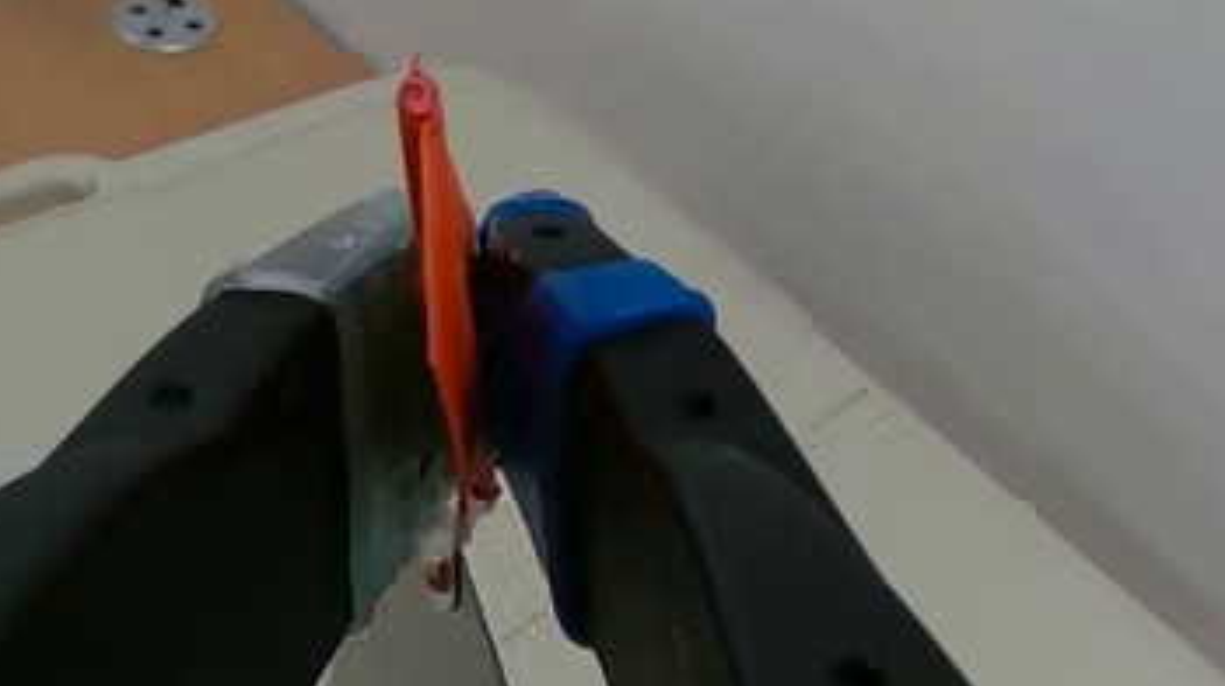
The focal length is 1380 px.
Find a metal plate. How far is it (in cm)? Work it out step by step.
Location: (155, 26)
Opposite edges: (113, 22), (215, 22)
Apparent span = 215 - 113 = 102 px
Physical span ≈ 7.3 cm
Depth = focal length · physical span / apparent span = 1380 · 7.3 / 102 = 98.8 cm
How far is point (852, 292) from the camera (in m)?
0.782
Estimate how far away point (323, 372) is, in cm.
10.1
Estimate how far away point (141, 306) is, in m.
0.532
